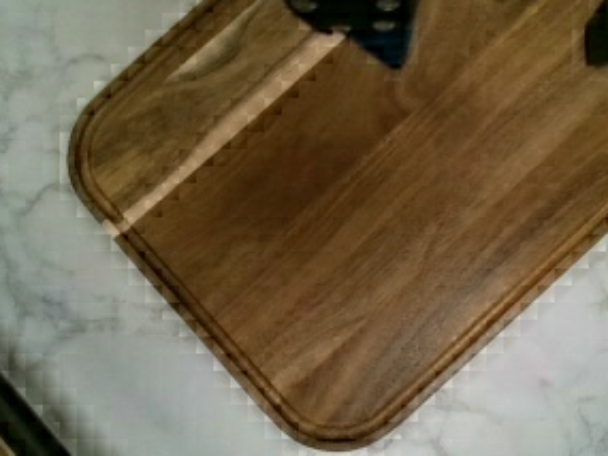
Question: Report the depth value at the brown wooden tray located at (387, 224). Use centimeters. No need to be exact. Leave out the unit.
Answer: 45

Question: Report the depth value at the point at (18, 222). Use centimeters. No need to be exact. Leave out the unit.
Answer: 51

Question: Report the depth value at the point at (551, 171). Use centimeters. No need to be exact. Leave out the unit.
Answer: 44

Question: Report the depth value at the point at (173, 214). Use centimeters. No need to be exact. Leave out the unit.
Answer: 47

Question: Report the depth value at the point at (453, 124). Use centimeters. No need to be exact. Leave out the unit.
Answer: 45

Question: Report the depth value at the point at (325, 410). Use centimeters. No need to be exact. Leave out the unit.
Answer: 44

